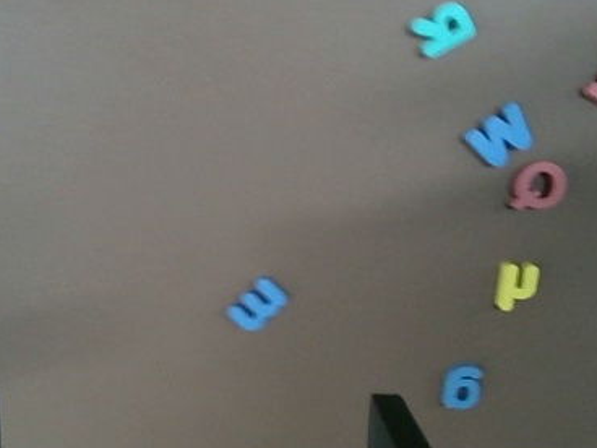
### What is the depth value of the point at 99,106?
The point at 99,106 sits about 39.4cm away.

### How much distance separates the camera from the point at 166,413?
45.4cm.

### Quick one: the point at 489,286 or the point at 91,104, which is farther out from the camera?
The point at 489,286 is more distant.

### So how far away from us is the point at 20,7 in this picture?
Estimated at 37.1cm.

